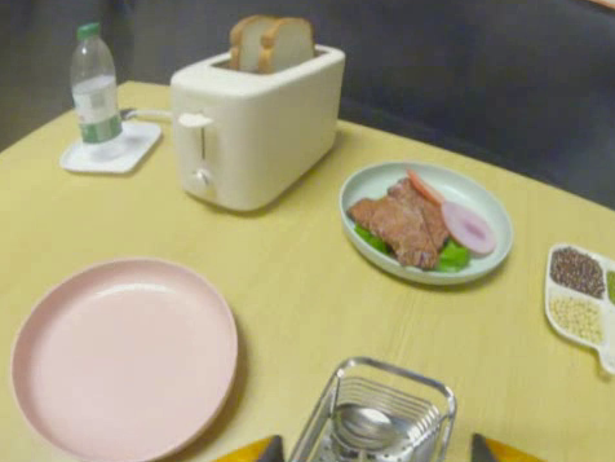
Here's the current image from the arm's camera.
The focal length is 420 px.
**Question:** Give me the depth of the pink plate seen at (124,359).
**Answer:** Approximately 32.5cm.

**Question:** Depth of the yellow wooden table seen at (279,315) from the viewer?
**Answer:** Estimated at 37.8cm.

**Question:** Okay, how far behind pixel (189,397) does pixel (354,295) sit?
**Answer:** Just about 10.0cm.

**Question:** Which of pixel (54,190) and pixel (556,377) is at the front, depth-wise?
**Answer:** Pixel (556,377).

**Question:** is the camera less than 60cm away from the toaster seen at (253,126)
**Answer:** Yes.

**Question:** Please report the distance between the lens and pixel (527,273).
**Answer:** Around 42.8cm.

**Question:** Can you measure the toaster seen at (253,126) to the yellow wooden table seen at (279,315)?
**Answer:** The distance is about 20.6cm.

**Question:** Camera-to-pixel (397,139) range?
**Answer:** 64.3cm.

